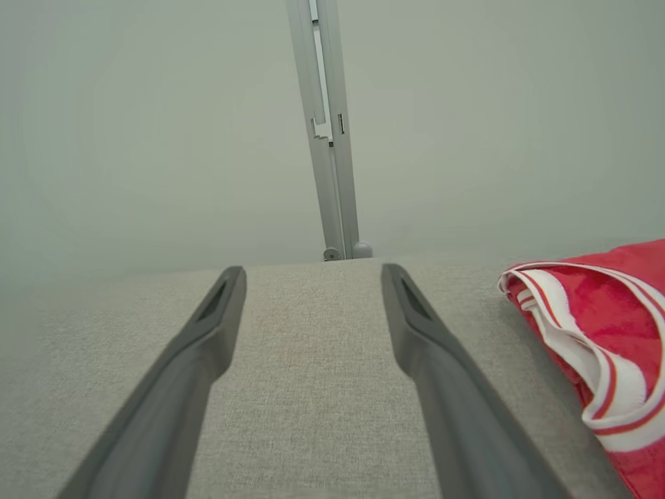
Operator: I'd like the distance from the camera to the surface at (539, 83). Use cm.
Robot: 57.0 cm
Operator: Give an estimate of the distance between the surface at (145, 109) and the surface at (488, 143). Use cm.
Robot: 63.4 cm
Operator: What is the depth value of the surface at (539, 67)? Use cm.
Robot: 55.9 cm
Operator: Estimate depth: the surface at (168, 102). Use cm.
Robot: 61.1 cm
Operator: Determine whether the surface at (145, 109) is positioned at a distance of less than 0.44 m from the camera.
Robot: nope
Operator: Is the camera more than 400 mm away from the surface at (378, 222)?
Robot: yep
